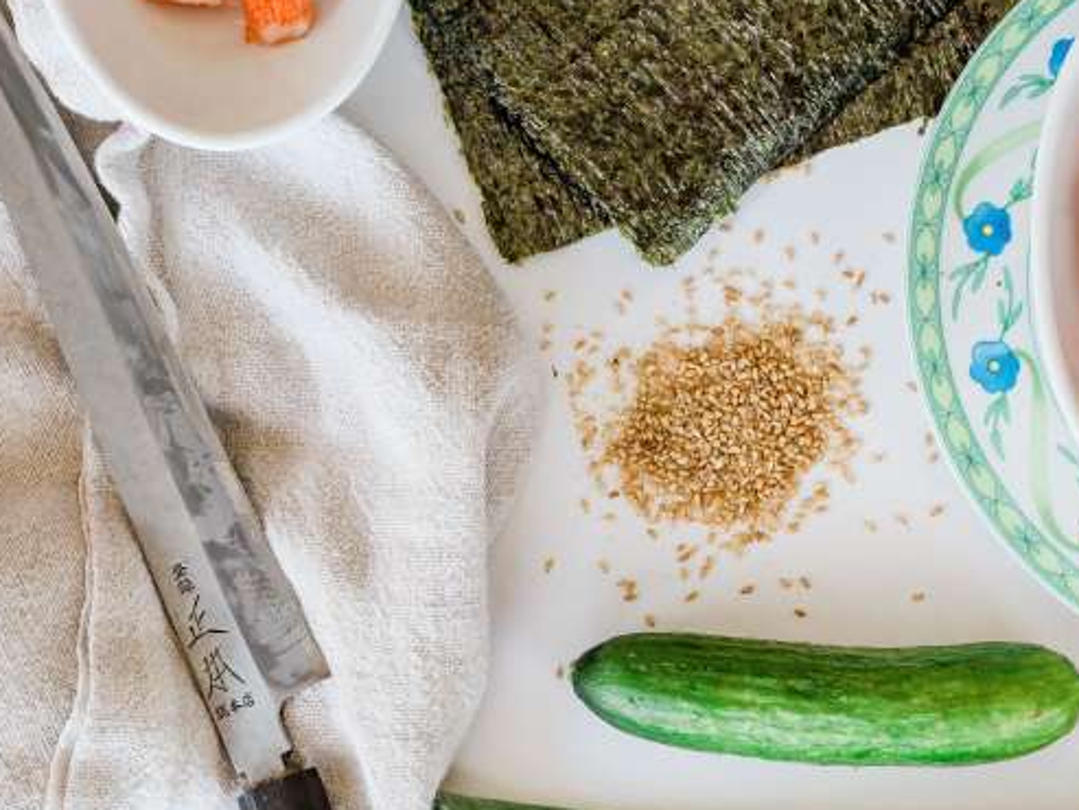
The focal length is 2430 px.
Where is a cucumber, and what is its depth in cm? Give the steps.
Location: (832, 699)
Edge pixels: (574, 686), (1077, 708)
Span in the image = sqrt((1077 - 574)^2 + (708 - 686)^2) = 503 px
Real span ≈ 15.3 cm
Distance = focal length * real span / span in the image = 2430 * 15.3 / 503 = 73.9 cm
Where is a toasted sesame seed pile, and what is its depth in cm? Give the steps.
Location: (723, 419)
Edge pixels: (587, 452), (856, 386)
Span in the image = sqrt((856 - 587)^2 + (452 - 386)^2) = 277 px
Real span ≈ 8.7 cm
Distance = focal length * real span / span in the image = 2430 * 8.7 / 277 = 76.3 cm
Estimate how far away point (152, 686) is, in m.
0.74
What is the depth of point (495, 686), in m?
0.77
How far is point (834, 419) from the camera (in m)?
0.76
